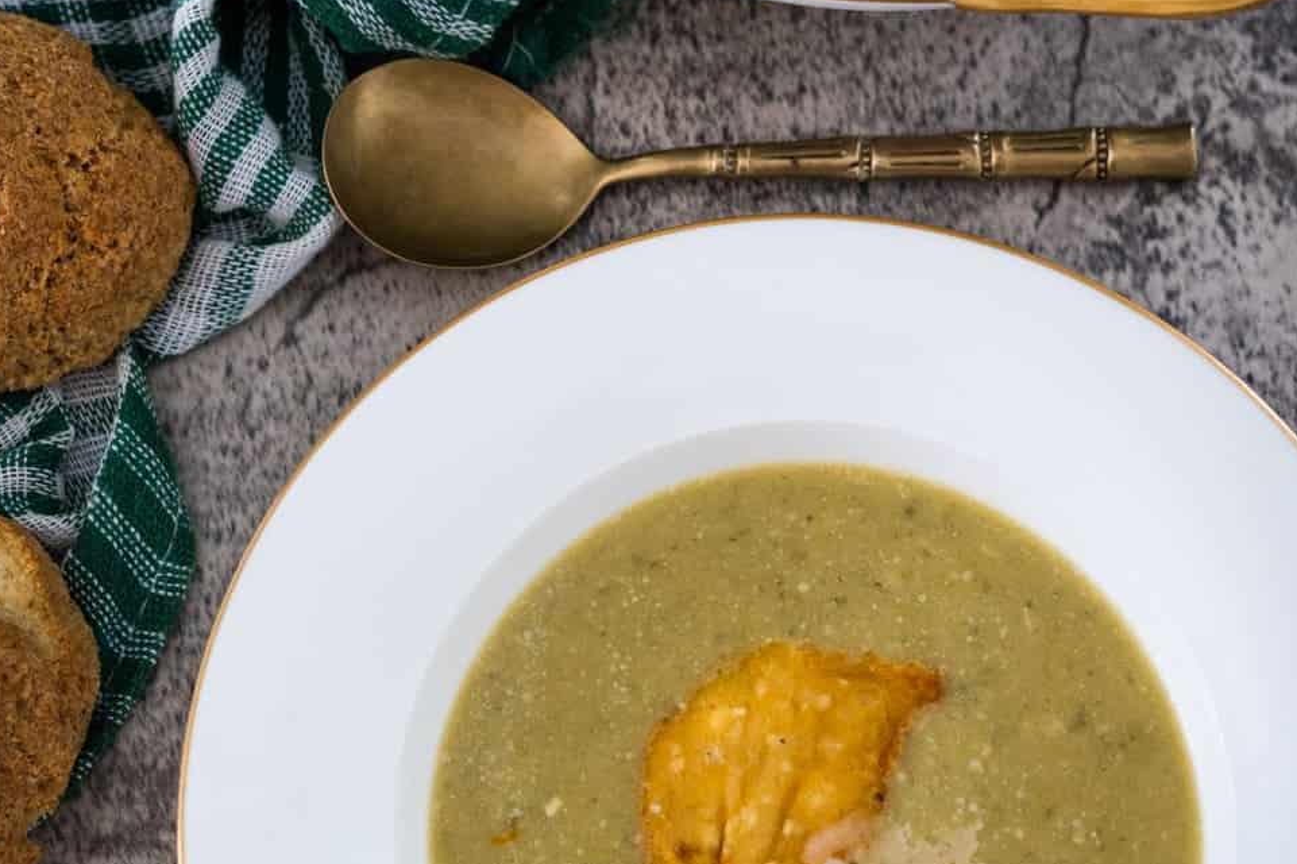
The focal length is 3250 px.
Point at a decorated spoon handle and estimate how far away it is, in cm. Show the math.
Position in the image: (973, 154)
Opposite edges: (706, 159), (1192, 150)
Size in the image = √((1192 − 706)² + (159 − 150)²) = 486 px
True size ≈ 9.8 cm
Distance from the camera = focal length × true size ÷ size in the image = 3250 × 9.8 ÷ 486 = 65.5 cm
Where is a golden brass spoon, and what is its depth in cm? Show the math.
Position in the image: (543, 181)
Opposite edges: (324, 166), (1192, 159)
Size in the image = √((1192 − 324)² + (166 − 159)²) = 868 px
True size ≈ 17.5 cm
Distance from the camera = focal length × true size ÷ size in the image = 3250 × 17.5 ÷ 868 = 65.5 cm
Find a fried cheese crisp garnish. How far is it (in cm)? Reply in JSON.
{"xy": [769, 789], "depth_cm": 61.3}
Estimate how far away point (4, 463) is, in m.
0.645
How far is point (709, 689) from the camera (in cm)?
62.3
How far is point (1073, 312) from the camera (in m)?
0.620
